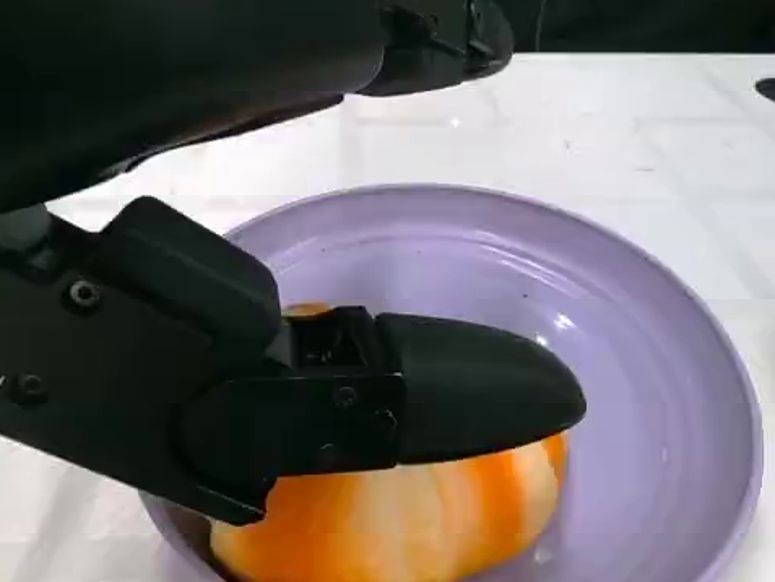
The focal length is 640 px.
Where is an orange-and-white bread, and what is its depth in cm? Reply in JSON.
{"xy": [402, 532], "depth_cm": 14.7}
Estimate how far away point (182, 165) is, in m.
0.356
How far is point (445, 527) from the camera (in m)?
0.150
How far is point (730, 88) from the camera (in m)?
0.462
